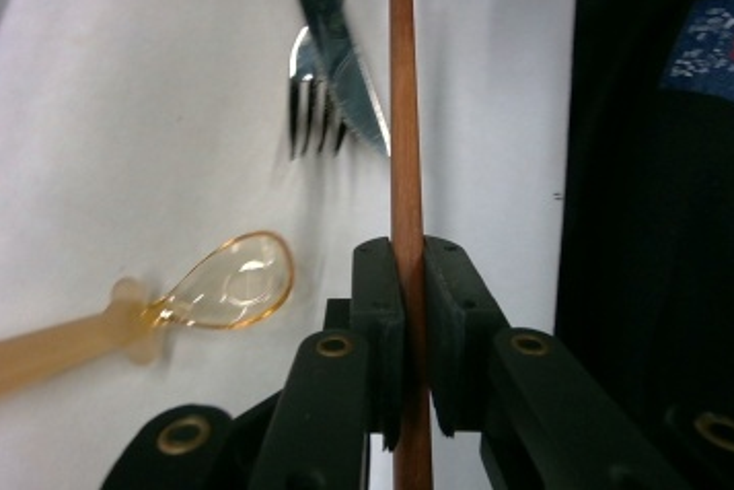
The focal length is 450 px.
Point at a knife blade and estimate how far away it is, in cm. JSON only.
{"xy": [348, 75], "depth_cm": 15.5}
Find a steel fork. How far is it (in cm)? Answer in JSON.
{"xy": [311, 110], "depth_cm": 16.0}
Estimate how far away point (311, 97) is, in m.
0.161
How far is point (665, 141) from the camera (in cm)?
18.0
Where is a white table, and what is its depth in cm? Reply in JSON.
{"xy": [87, 151], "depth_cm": 15.7}
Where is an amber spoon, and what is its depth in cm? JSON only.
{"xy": [231, 283], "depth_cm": 14.6}
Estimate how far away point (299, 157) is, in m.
0.156
